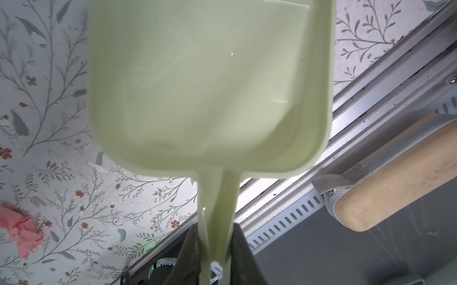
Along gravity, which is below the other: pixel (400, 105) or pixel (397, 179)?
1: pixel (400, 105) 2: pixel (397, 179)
1
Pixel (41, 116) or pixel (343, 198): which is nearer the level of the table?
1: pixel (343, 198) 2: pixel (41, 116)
2
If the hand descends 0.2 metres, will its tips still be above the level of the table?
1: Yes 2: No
2
